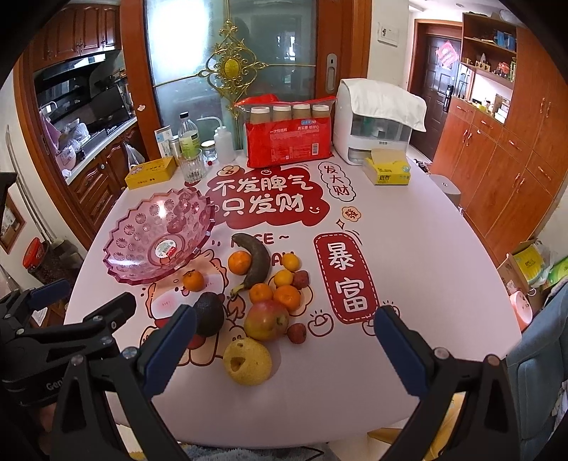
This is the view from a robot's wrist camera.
<question>Tell me the distance from the viewpoint to the dark banana at x=256, y=261.</question>
<answer>39.5 centimeters</answer>
<question>Tell me the distance from the viewpoint to the dark avocado at x=209, y=314.</question>
<answer>30.5 centimeters</answer>
<question>Tell me the distance from the viewpoint to the yellow pear at x=247, y=362.</question>
<answer>25.0 centimeters</answer>
<question>Tell me the distance from the viewpoint to the red apple at x=266, y=321.</question>
<answer>28.6 centimeters</answer>
